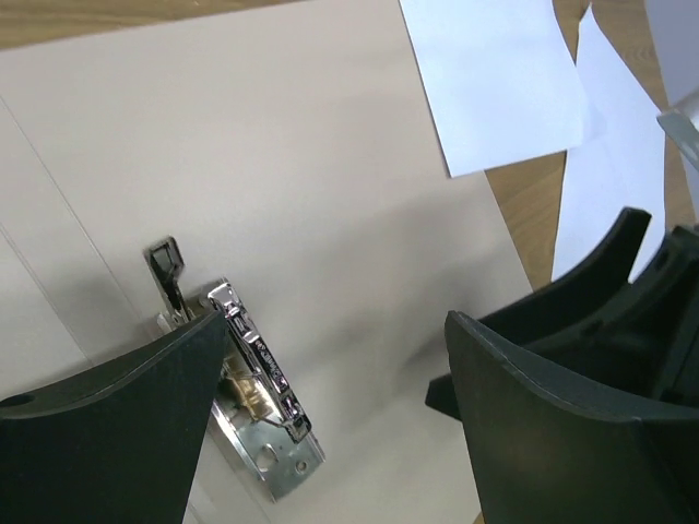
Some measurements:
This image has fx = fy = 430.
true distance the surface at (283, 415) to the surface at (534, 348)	10.6 centimeters.
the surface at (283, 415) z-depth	17.2 centimeters.
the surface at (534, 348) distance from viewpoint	17.4 centimeters.
